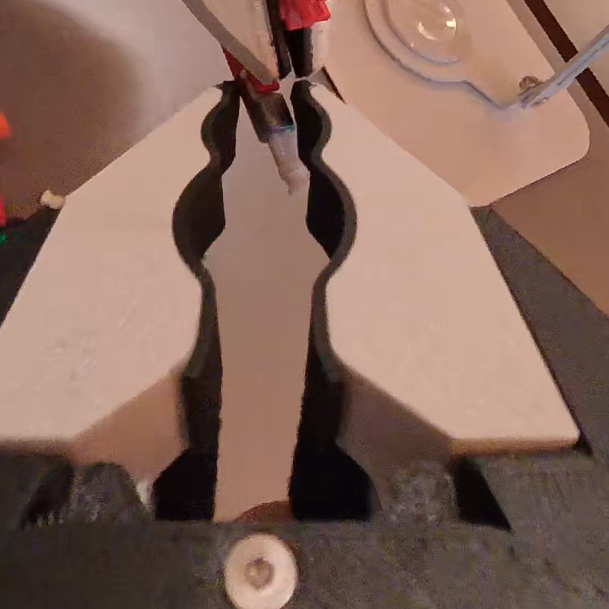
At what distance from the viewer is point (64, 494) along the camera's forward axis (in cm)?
6.8

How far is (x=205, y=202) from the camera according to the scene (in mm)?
101

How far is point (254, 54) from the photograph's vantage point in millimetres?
118

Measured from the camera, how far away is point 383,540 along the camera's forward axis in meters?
0.06

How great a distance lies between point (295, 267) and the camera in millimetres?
284

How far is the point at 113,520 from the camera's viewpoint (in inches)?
2.43

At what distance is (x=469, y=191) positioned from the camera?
1.103ft

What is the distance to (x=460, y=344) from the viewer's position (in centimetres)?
7.8

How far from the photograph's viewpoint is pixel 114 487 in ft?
0.21
